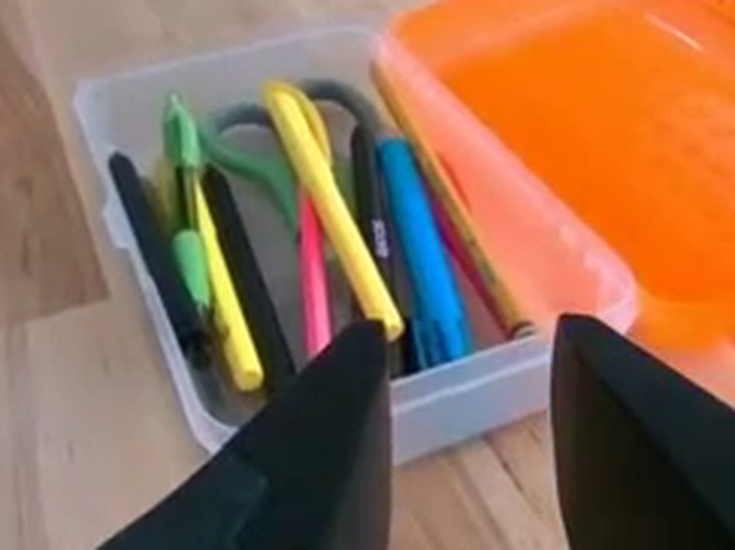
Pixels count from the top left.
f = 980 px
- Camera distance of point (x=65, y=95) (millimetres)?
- Estimated at 451 millimetres.
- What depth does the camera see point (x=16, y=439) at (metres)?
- Somewhere near 0.296 metres.
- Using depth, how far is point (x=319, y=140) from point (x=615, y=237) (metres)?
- Straight line: 0.113 metres.
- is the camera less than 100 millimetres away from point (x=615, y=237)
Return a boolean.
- false
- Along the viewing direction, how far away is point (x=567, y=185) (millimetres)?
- I'd say 370 millimetres.
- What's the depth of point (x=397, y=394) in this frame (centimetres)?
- Looks like 25.4 centimetres.
